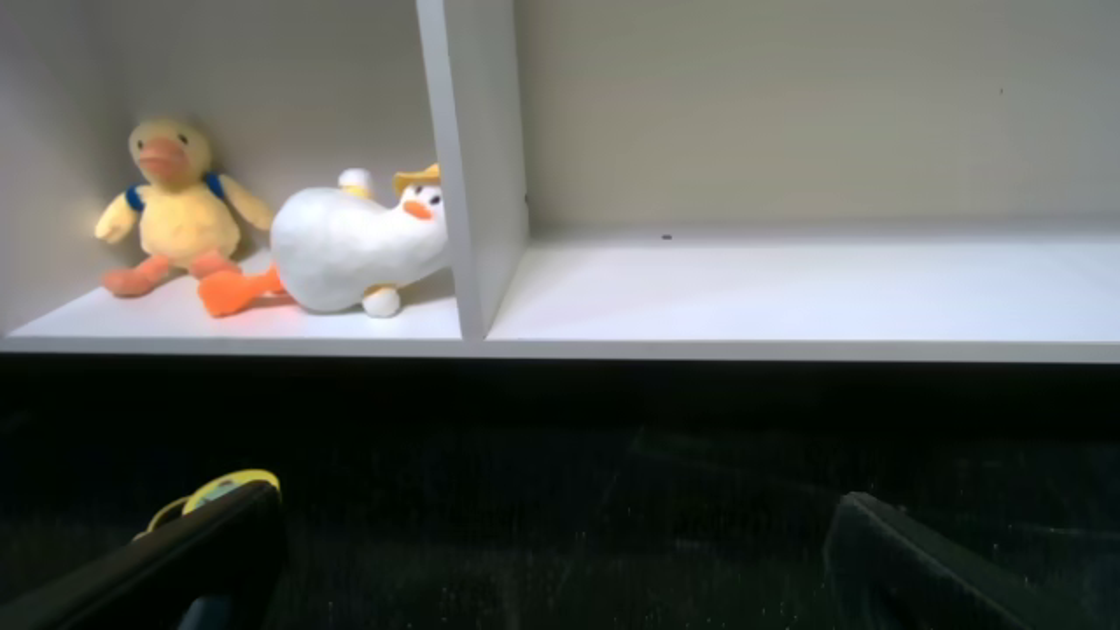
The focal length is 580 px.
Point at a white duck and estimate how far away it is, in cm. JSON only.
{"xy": [356, 247], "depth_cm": 33.2}
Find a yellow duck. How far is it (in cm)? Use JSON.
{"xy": [177, 207], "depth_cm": 40.9}
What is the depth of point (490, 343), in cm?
32.0
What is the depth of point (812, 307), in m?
0.331
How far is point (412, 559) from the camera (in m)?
0.299
